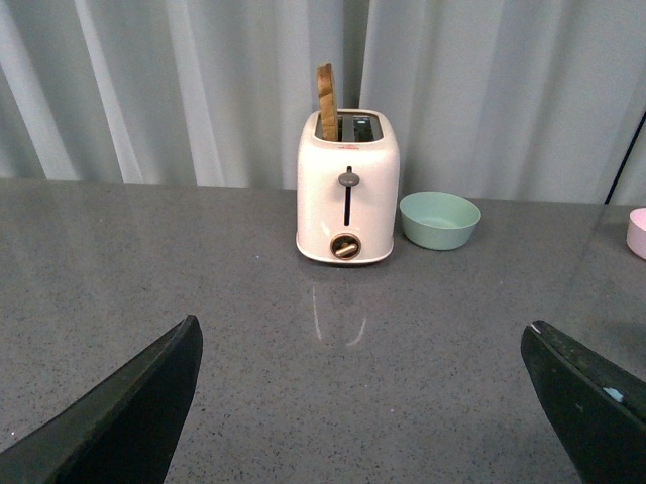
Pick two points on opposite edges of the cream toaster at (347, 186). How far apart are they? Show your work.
Physical size ≈ 12.5 cm
Opposite edges: (297, 185), (397, 187)
Apparent size = √((397 − 297)² + (187 − 185)²) = 100 px
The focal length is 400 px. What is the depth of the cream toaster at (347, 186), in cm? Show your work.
Distance from the camera = focal length × physical size / apparent size = 400 × 12.5 / 100 = 50.0 cm
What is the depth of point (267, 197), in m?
0.76
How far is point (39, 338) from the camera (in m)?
0.44
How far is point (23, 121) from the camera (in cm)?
75.3
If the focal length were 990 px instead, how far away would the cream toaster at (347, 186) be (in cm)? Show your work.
Distance from the camera = focal length × physical size / apparent size = 990 × 12.5 / 100 = 123.8 cm
